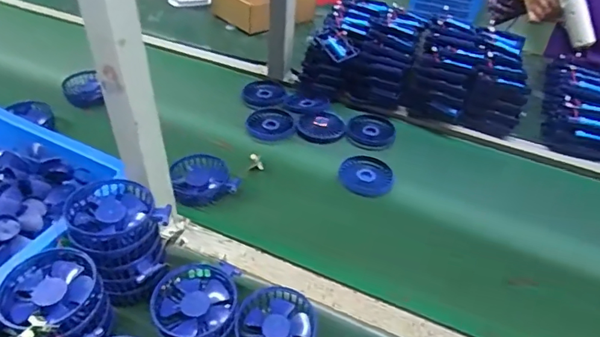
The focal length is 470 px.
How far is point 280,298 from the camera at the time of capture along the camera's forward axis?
548 millimetres

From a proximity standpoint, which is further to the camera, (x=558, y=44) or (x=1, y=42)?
(x=1, y=42)

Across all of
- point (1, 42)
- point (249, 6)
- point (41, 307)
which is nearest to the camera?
point (41, 307)

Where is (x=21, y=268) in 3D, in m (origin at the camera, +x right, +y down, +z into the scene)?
(-0.286, 0.103, 0.482)

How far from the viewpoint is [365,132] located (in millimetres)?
828

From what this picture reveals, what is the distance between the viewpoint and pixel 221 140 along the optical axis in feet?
2.476

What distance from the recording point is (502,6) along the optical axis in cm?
116.1

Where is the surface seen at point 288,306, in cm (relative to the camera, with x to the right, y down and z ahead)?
(-1.4, 16.1, 54.6)

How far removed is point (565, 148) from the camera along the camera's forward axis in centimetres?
83.2

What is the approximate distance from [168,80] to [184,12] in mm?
506

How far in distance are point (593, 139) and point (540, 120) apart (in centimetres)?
10.7

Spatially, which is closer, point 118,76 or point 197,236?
point 118,76

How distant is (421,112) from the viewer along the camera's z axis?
0.869 meters

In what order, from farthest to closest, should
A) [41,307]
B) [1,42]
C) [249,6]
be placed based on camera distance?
[1,42] → [249,6] → [41,307]

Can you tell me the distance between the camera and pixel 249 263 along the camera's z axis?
0.602 metres

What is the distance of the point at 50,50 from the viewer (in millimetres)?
1558

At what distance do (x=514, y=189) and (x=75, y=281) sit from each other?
31.50 inches

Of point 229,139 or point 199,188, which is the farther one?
point 229,139

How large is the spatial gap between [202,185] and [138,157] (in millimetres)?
161

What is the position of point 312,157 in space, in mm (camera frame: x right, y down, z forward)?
(22, -18, 790)

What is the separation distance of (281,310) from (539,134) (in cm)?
62.3

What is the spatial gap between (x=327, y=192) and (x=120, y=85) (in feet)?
1.392

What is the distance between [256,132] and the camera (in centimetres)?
80.1
